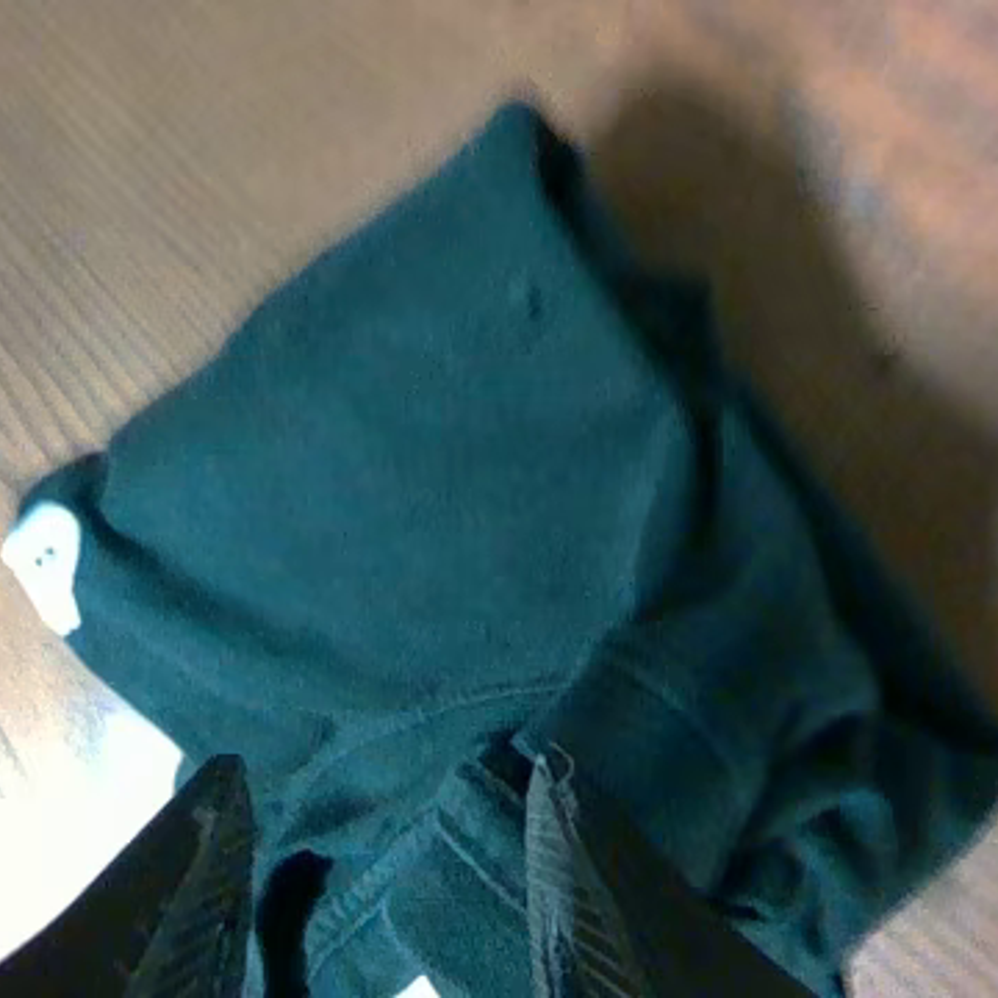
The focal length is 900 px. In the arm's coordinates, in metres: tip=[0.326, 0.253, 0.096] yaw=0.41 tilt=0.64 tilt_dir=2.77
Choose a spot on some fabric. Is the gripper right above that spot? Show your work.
Fabric: at (456, 539)
Spot straight below the gripper: (626, 664)
Error right in the picture ≈ -0.023 m
Error up in the picture ≈ 0.027 m
Picture right, in the arm's axes = (cos(yaw), sin(yaw)) = (cos(0.41), sin(0.41)) = (0.917, 0.399)
Picture up, in the arm's axes = (-sin(yaw), cos(yaw)) = (-0.399, 0.917)
Move = error right × picture right + error up × picture up = -0.023 × (0.917, 0.399) + 0.027 × (-0.399, 0.917) = (-0.032, 0.016) m
Target = tip + move = (0.326, 0.253) + (-0.032, 0.016) = (0.294, 0.269) m
Distance to move = √((-0.032)² + 0.016²) = 0.036 m
Lined up (within 0.02 m)? 0.036 ≥ 0.02, so no
